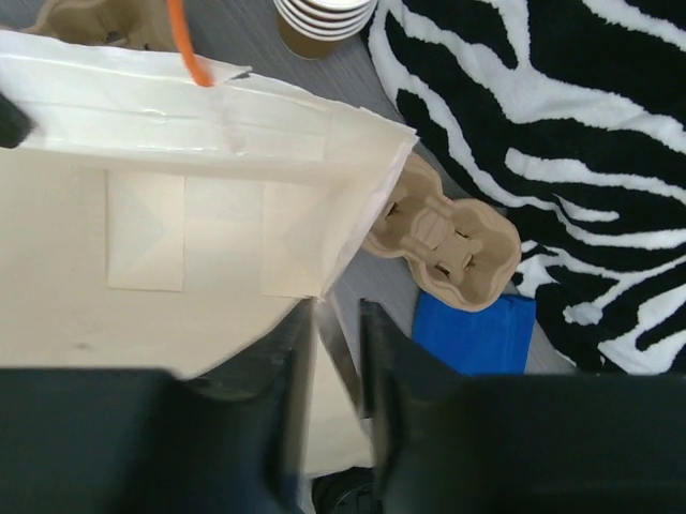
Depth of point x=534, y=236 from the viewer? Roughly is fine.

around 46 cm

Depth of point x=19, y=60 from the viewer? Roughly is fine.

around 12 cm

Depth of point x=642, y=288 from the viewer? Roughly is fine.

around 40 cm

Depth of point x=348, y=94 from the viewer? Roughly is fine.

around 44 cm

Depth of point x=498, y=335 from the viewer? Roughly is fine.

around 50 cm

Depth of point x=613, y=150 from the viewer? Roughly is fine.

around 34 cm

